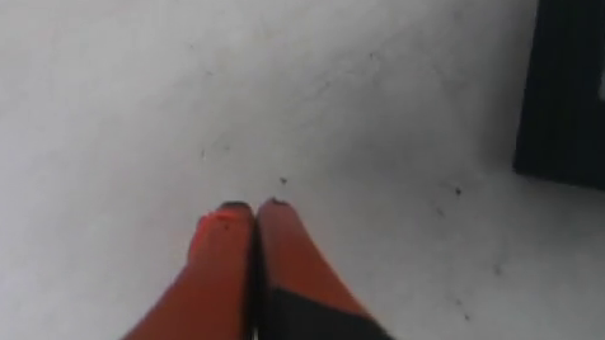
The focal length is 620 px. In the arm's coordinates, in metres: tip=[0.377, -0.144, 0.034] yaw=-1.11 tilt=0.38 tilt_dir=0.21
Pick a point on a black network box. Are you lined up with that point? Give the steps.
Black network box: pixel (589, 121)
Spot straight below the gripper: (239, 202)
Error right in the image ≈ 0.079 m
Error up in the image ≈ 0.023 m
Image right, in the arm's axes = (cos(yaw), sin(yaw)) = (cos(-1.11), sin(-1.11)) = (0.445, -0.896)
Image up, in the arm's axes = (-sin(yaw), cos(yaw)) = (0.896, 0.445)
Move = error right * image right + error up * image up = 0.079 * (0.445, -0.896) + 0.023 * (0.896, 0.445) = (0.056, -0.061) m
Goal = tip + move = (0.377, -0.144) + (0.056, -0.061) = (0.433, -0.205) m
Length of the move = sqrt(0.056^2 + (-0.061)^2) = 0.083 m
Lined up (within 0.02 m)? 0.083 >= 0.02, so no
